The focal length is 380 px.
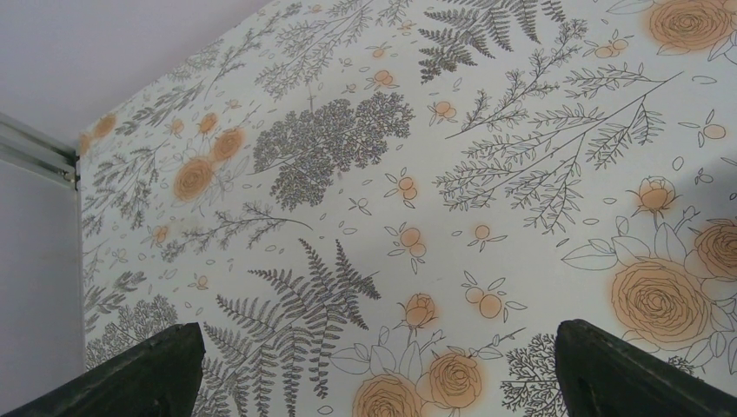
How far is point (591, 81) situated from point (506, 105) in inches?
2.04

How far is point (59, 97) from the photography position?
1.244 ft

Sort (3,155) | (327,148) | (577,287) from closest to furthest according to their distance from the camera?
(577,287) < (327,148) < (3,155)

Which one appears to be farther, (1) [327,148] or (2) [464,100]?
(1) [327,148]

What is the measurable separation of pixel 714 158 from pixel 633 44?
8.6 centimetres

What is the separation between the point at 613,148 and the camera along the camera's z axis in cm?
21.2

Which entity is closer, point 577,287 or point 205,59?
point 577,287

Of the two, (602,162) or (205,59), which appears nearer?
(602,162)

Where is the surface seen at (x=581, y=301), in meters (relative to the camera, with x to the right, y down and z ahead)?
(0.107, 0.048, 0.189)

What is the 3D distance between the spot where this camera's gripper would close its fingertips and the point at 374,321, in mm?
129

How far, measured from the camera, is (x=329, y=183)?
0.878ft

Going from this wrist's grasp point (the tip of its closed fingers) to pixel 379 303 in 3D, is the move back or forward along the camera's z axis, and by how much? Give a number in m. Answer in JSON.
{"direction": "forward", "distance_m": 0.128}

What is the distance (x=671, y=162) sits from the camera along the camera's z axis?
7.84 inches

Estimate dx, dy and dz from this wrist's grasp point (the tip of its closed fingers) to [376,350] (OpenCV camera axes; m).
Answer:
(0.002, 0.047, 0.118)

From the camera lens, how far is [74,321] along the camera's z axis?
0.347 meters

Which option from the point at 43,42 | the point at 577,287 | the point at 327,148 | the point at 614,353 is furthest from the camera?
the point at 43,42

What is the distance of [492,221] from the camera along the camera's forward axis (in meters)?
0.219

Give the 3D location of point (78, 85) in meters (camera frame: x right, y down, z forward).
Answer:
(-0.295, -0.124, 0.377)

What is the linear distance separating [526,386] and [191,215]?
26.2cm

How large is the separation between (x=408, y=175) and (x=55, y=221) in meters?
0.380

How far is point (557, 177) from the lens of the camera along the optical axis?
216mm

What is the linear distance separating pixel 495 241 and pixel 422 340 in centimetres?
6.9

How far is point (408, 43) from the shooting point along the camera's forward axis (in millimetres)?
293

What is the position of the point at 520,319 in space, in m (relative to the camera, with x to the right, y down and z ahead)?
(0.078, 0.058, 0.195)

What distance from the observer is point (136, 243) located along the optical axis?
0.309 meters

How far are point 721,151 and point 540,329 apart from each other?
0.133m

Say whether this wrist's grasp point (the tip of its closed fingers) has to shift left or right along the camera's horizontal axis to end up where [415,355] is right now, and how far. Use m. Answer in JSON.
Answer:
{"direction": "right", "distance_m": 0.023}
